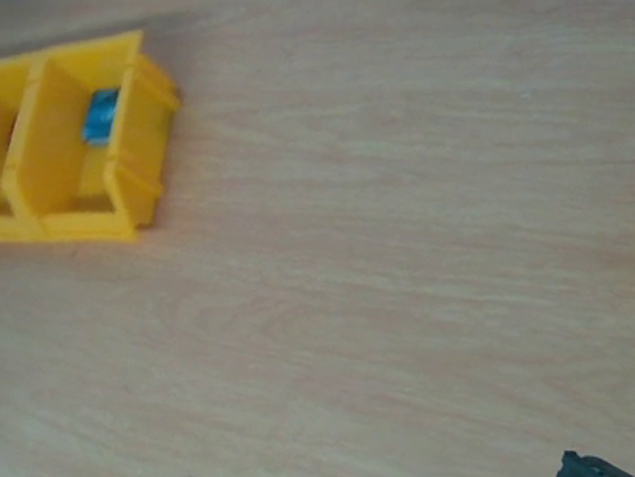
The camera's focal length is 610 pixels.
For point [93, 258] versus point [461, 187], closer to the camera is point [461, 187].
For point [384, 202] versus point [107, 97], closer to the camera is point [384, 202].
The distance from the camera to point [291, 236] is 50.2 centimeters.
